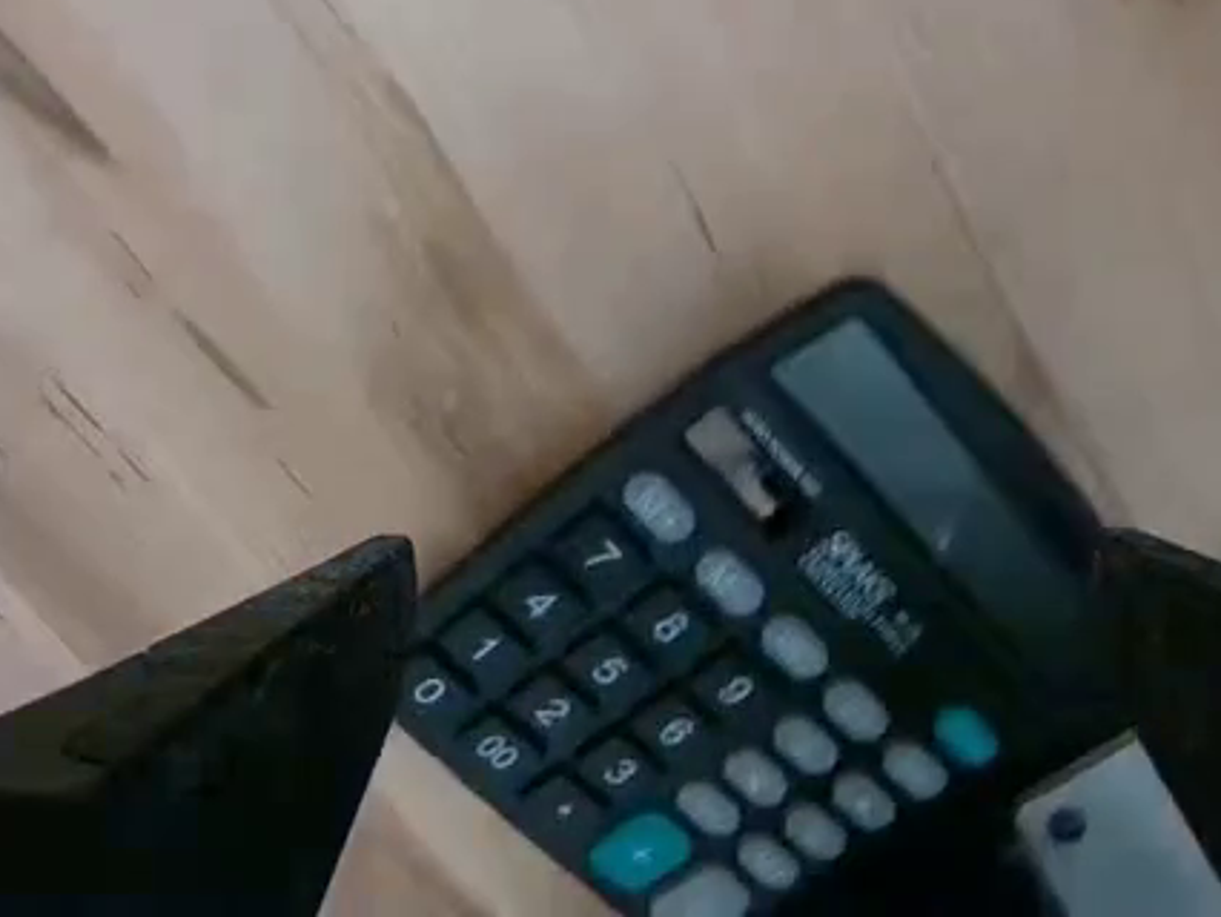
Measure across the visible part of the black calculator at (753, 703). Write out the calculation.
True size: about 15.2 cm
Opposite edges: (566, 867), (1043, 450)
Apparent size = sqrt((1043 - 566)^2 + (867 - 450)^2) = 634 px
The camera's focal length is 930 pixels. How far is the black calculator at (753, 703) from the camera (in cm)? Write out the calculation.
Distance = focal length * true size / apparent size = 930 * 15.2 / 634 = 22.3 cm
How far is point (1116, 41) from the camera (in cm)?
19.9
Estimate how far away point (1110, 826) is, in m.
0.22
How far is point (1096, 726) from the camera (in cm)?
22.2
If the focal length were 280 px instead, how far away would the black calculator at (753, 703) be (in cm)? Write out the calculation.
Distance = focal length * true size / apparent size = 280 * 15.2 / 634 = 6.7 cm
